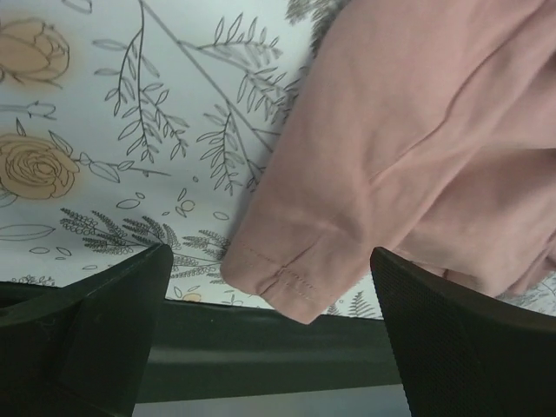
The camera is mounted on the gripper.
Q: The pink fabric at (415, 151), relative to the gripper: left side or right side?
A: right
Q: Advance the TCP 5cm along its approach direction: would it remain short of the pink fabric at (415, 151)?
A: no
